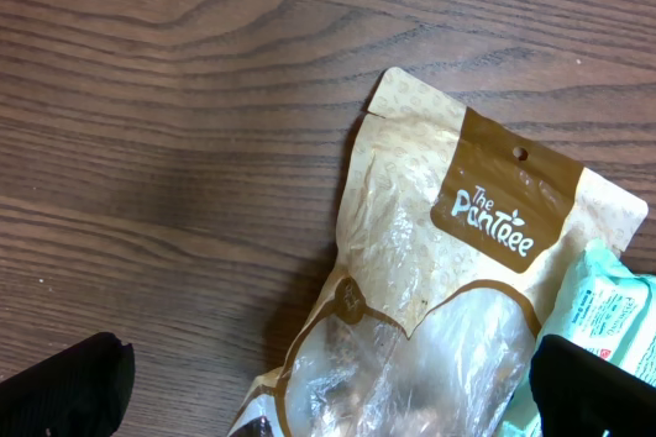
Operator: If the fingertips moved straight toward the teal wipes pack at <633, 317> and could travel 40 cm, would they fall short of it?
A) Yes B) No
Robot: B
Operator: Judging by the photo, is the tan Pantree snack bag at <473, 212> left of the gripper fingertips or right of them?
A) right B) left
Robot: A
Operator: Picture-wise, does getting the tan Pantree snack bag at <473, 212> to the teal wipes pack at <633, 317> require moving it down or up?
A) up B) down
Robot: B
